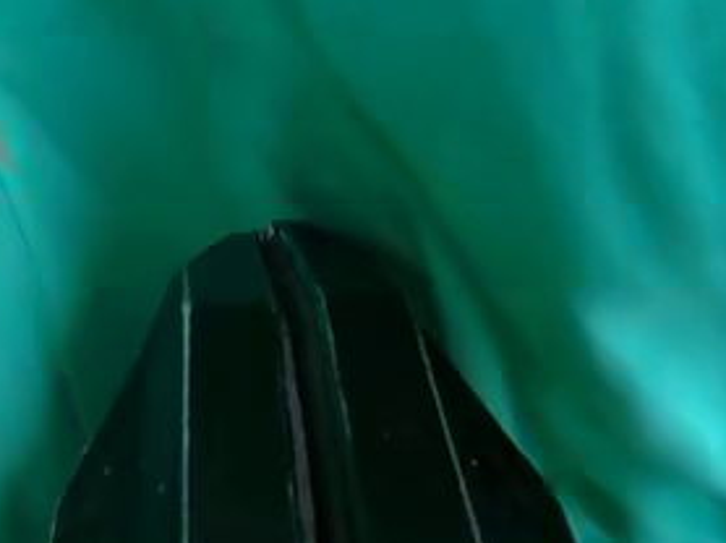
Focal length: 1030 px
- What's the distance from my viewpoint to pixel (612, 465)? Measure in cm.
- Approx. 8.6 centimetres
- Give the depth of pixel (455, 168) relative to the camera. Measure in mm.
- Approx. 80 millimetres
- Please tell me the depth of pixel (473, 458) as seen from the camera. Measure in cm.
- Approx. 6.9 centimetres
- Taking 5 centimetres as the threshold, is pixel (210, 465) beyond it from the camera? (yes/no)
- Yes
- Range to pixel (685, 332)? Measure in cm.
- Approx. 8.2 centimetres
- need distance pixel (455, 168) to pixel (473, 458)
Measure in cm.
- Approx. 2.3 centimetres
